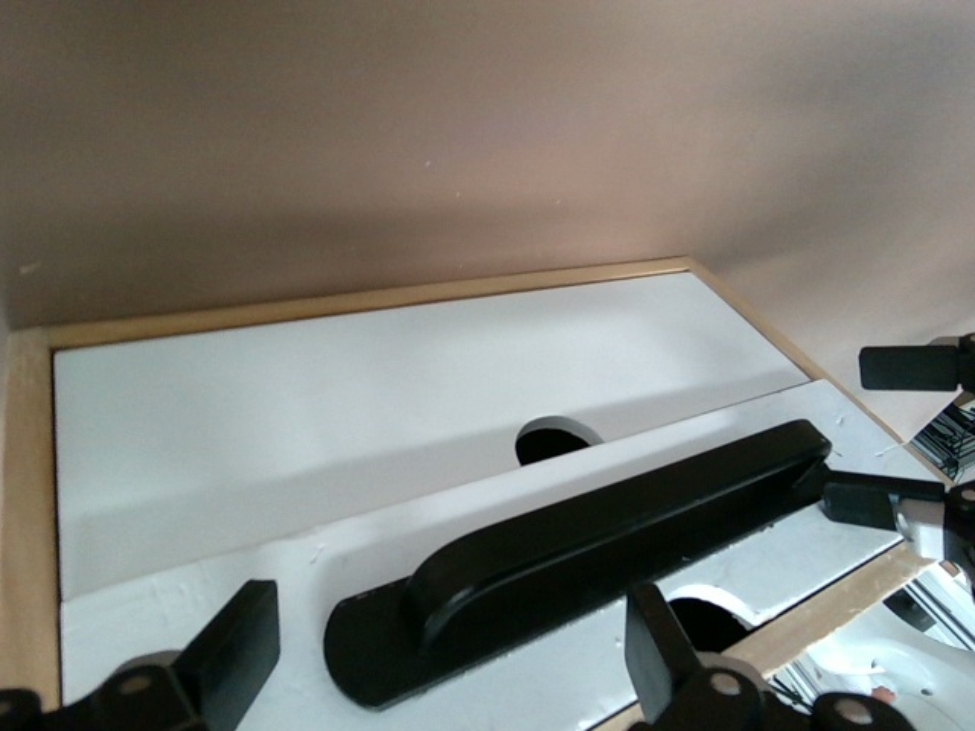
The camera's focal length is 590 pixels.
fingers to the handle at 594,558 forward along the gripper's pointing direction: 1.6 centimetres
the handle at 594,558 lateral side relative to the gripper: right
